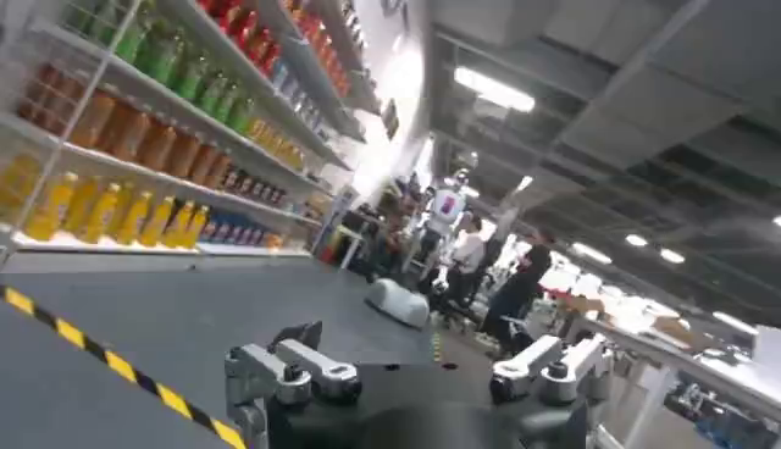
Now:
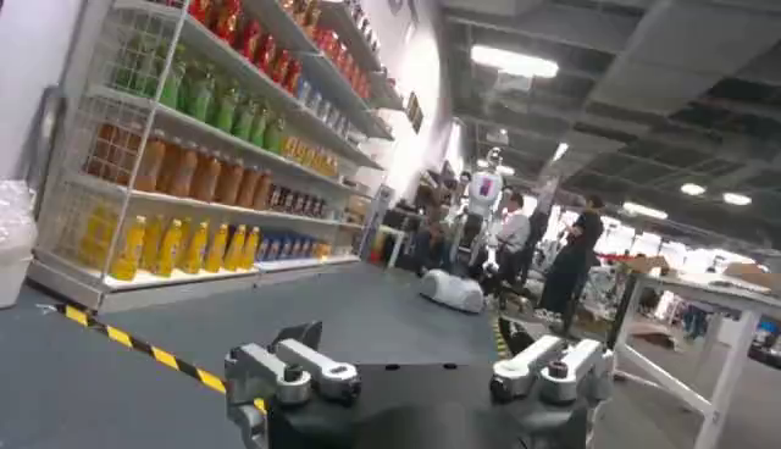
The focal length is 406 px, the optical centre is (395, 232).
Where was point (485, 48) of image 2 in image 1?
[468, 71]
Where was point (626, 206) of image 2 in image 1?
[576, 246]
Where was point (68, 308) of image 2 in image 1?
out of view
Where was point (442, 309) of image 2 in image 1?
[386, 319]
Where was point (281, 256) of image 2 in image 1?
[228, 241]
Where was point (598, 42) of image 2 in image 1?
[574, 87]
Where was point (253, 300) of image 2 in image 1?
[187, 282]
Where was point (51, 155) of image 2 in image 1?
out of view
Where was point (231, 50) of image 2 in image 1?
[206, 16]
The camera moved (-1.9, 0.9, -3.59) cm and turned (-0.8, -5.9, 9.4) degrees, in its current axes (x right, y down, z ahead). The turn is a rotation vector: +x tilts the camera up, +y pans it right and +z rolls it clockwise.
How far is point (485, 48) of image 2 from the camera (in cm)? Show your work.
Match in image 1: (468, 71)
Lens distortion: small
Corrected for the turn = (468, 71) rotated by (0.8, 5.9, -9.4) degrees = (484, 47)
Parallax in x = 484 − 485 = -1 px, too small to triangulate
Estimated depth ≈ 530.5 cm
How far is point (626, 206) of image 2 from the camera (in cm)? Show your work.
Match in image 1: (576, 246)
Lens distortion: small
Corrected for the turn = (576, 246) rotated by (0.8, 5.9, -9.4) degrees = (628, 206)
Parallax in x = 628 − 626 = 2 px, too small to triangulate
Estimated depth ≈ 692.7 cm
